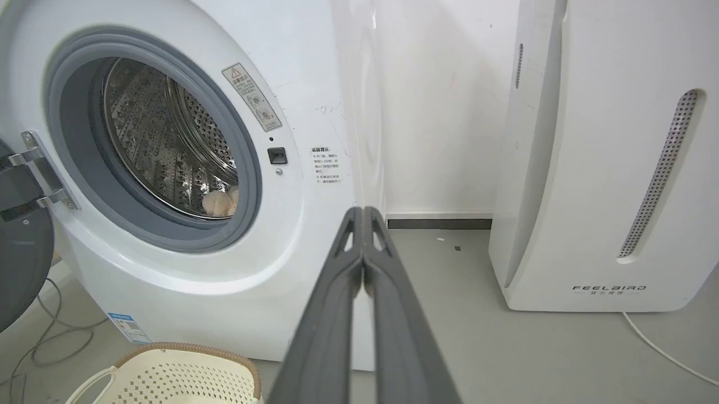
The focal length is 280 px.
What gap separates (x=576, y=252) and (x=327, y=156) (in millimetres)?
516

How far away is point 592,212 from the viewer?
46.9 centimetres

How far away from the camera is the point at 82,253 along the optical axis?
0.495m

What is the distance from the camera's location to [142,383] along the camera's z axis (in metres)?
0.501

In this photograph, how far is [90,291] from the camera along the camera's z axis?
21.87 inches

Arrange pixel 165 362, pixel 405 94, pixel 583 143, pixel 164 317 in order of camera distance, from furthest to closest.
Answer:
pixel 405 94
pixel 164 317
pixel 165 362
pixel 583 143

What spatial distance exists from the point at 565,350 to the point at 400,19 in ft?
2.774

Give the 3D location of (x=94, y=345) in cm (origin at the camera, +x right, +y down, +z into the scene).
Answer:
(-69.4, 38.2, 68.4)

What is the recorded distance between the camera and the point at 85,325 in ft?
2.428

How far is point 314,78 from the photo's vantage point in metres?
0.282

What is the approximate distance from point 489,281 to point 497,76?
1.780 ft

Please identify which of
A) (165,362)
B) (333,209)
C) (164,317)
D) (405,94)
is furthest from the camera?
(405,94)

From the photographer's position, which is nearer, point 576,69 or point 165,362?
point 576,69

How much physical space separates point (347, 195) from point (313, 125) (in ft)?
0.305

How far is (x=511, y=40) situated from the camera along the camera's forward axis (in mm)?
670

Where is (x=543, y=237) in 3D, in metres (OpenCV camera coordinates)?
(0.347, 0.070, 0.513)

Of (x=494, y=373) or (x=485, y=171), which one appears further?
(x=485, y=171)

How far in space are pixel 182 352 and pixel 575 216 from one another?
0.751 meters

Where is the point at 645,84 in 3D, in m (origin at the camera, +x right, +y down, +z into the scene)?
(0.399, -0.161, 0.364)

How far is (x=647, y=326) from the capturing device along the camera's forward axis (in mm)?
568

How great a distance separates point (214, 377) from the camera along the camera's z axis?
0.504 meters

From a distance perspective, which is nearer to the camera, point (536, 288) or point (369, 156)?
point (369, 156)

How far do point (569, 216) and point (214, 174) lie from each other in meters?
0.797
